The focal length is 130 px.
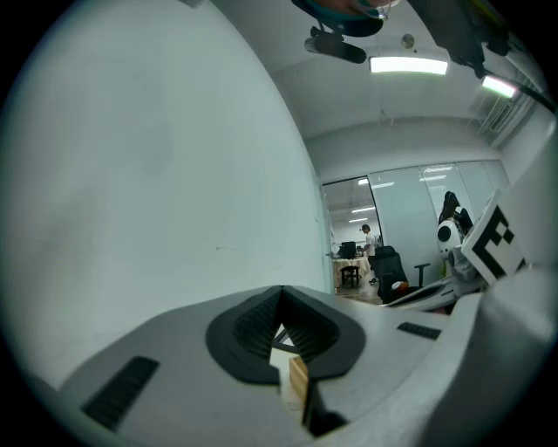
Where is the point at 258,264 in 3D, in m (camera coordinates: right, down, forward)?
(-0.060, 0.122, 0.365)

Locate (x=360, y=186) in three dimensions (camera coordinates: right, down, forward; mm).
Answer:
(1470, -654, 2118)

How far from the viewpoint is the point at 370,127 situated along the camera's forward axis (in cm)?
185.1

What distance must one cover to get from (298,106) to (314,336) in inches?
110.49

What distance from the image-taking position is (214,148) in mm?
264

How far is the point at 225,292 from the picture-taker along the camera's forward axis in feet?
0.816

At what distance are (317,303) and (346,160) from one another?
258.8cm

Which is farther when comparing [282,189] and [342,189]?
[342,189]

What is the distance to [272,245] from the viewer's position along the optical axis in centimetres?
44.8

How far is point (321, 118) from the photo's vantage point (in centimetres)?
201.1

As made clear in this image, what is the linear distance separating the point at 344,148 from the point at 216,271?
269.1cm

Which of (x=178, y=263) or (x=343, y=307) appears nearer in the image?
(x=343, y=307)

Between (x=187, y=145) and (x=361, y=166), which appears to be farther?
(x=361, y=166)

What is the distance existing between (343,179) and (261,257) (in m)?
2.235

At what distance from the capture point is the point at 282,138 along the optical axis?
682 millimetres

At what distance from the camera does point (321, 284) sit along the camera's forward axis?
1161 mm

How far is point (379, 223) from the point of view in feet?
5.873

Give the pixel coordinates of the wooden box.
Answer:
[298, 383]
